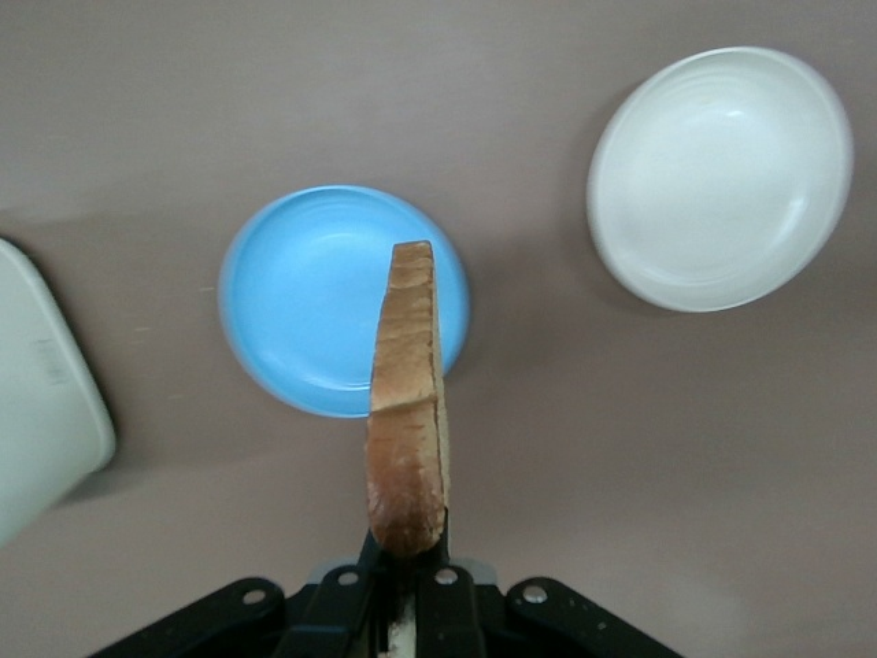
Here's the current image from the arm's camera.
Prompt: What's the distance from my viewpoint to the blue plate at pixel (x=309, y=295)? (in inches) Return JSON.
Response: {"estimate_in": 18.1}

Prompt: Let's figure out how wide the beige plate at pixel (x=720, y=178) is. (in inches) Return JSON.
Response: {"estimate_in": 8.1}

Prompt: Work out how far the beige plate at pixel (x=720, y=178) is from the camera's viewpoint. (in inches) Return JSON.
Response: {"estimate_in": 17.0}

